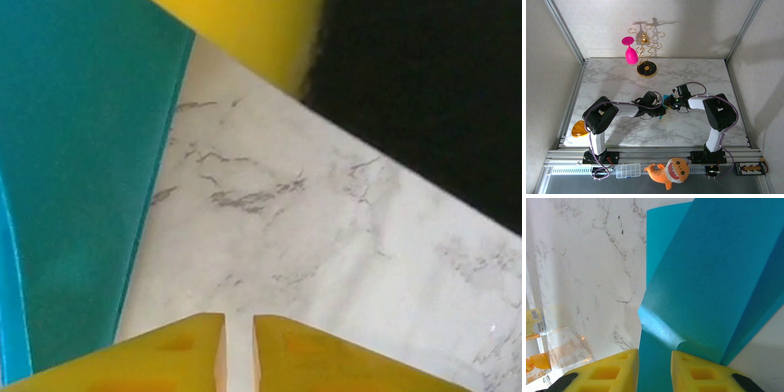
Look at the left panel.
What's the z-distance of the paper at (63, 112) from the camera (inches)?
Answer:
3.3 in
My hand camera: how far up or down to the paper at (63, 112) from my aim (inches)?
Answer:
up by 1.5 in
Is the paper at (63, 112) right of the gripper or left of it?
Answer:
left
